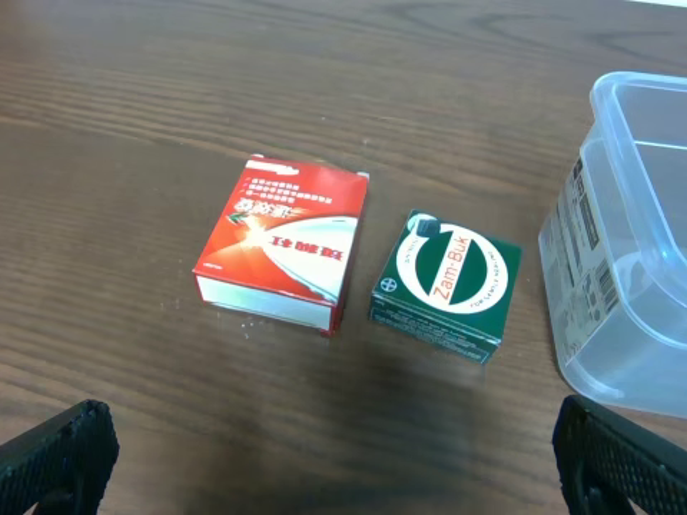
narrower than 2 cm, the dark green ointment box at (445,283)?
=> no
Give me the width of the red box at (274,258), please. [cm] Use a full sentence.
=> The real width of the red box at (274,258) is roughly 7.0 cm.
